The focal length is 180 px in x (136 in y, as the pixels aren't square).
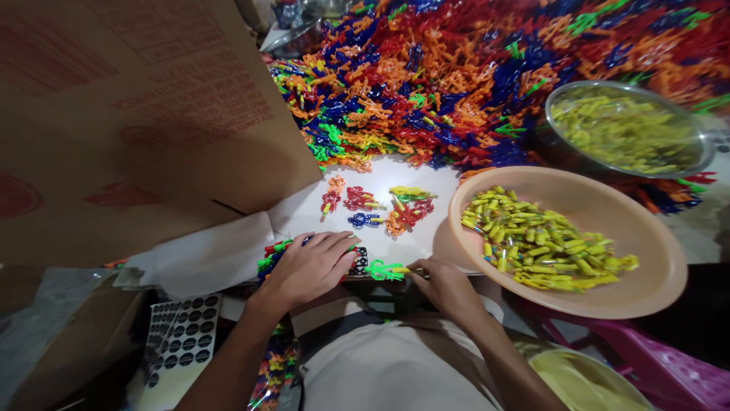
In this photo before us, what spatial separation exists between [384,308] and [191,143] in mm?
1043

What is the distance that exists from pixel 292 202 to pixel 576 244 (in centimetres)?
63.9

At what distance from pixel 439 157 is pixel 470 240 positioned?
1.135ft

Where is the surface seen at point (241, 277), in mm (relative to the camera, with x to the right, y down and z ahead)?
(-264, 213, 404)

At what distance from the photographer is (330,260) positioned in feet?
0.908

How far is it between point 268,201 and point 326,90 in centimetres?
56.2

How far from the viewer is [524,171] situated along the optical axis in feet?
1.277

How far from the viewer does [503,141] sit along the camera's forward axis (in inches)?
19.54

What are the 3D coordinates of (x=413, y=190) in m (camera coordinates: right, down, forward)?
(0.148, -0.058, 0.491)

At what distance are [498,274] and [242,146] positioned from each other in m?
0.539

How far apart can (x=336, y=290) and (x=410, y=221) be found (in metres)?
0.333

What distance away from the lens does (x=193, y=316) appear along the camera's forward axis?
51.8 cm

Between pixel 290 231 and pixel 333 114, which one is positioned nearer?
pixel 290 231

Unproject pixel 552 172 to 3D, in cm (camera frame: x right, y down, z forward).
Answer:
(41.2, -9.7, 38.2)

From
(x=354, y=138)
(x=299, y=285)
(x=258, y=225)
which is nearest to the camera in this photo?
(x=299, y=285)

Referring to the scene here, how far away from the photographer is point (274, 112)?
310 mm

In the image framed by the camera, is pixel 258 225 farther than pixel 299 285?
Yes

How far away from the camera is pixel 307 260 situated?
0.271 meters

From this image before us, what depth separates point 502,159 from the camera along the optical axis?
47.3 cm

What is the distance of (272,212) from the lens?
1.648 feet

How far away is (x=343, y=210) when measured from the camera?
48.7cm

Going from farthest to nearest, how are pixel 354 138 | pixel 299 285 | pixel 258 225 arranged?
pixel 354 138
pixel 258 225
pixel 299 285
